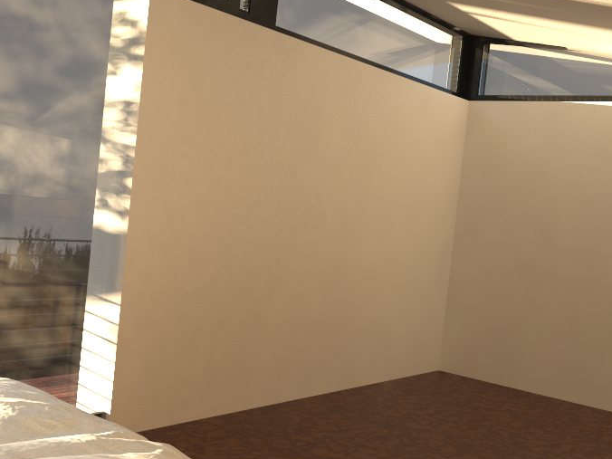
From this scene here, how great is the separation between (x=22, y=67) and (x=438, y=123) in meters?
3.13

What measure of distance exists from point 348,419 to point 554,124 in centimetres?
253

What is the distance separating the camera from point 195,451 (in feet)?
11.4

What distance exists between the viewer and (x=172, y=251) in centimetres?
371

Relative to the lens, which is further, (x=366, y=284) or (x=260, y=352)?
(x=366, y=284)

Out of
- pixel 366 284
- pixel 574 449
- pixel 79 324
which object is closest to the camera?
pixel 79 324

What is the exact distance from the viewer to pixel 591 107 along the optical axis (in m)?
5.23

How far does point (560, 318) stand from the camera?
5.30 metres

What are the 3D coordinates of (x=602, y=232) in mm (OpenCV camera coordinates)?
(1920, 18, 5154)

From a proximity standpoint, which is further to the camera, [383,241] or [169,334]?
[383,241]

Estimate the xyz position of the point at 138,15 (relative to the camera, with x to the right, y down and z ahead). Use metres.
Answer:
(-0.72, -0.92, 3.46)

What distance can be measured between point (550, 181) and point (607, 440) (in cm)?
180

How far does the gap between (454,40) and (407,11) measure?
25.4 inches

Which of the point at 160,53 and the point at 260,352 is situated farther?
the point at 260,352

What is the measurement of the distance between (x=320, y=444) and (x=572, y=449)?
4.47 ft

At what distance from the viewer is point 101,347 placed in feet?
11.4

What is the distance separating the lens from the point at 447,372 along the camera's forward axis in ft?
19.0

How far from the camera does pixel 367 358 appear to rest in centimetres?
508

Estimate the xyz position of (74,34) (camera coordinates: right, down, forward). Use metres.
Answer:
(-0.93, -0.78, 3.23)

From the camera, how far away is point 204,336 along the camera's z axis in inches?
155

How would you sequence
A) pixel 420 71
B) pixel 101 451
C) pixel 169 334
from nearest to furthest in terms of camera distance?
pixel 101 451
pixel 169 334
pixel 420 71

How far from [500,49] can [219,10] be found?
2.65 m

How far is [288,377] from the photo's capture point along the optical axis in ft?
14.7
